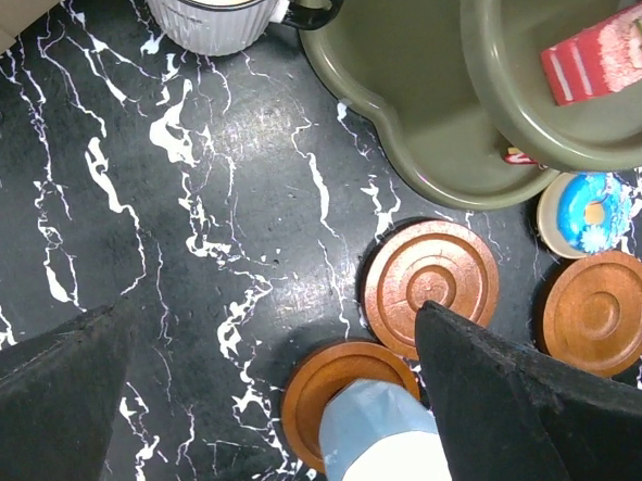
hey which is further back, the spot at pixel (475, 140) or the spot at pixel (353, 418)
the spot at pixel (475, 140)

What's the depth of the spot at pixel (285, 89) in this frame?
33.3 cm

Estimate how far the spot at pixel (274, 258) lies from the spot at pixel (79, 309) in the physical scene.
14.2 cm

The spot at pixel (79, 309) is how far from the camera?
31.5 cm

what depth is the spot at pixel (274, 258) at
34.5 cm

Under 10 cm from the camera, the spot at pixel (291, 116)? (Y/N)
N

